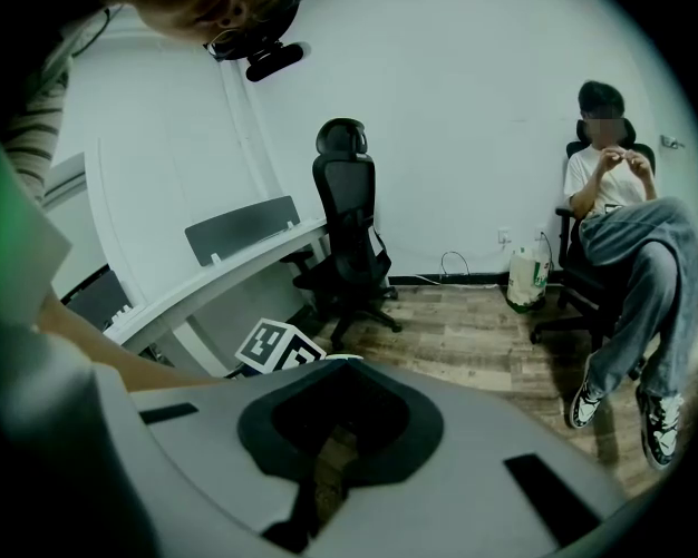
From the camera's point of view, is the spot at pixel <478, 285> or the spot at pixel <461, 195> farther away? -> The spot at pixel <478, 285> is more distant.
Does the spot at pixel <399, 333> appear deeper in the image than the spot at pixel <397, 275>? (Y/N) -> N
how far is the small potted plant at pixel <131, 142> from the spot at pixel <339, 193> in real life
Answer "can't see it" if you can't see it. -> can't see it
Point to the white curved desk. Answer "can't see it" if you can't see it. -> <217, 280>
